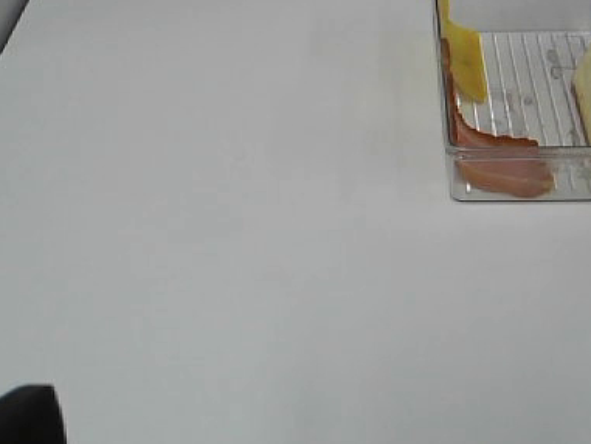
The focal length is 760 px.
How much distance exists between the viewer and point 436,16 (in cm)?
50.8

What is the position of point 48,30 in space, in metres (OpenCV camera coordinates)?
(-0.186, -0.146, 0.608)

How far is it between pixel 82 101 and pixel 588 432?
1.286 ft

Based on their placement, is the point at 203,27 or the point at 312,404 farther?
the point at 203,27

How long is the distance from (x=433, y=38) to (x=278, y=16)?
0.122 meters

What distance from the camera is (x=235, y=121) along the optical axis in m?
0.528

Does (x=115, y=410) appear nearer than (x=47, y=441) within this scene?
No

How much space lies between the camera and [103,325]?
426 millimetres

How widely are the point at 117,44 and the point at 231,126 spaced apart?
0.428 ft

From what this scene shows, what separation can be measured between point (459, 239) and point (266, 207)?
12.0 cm

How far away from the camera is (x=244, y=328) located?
41.8 centimetres

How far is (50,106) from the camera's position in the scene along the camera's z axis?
21.64 inches

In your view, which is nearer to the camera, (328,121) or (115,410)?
(115,410)

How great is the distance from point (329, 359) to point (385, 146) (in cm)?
16.5

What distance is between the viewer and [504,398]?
37.8 centimetres

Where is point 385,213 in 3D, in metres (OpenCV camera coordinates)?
(0.055, -0.005, 0.466)

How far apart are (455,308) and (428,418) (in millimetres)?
69

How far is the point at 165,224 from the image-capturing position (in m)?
0.471

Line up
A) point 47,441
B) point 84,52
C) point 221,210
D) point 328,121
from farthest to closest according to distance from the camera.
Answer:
point 84,52
point 328,121
point 221,210
point 47,441

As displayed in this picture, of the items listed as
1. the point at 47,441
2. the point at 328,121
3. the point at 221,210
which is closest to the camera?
the point at 47,441

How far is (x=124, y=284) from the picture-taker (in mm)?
443

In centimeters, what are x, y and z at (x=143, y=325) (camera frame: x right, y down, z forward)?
(-8.2, 5.6, 42.4)

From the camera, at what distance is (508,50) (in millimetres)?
561
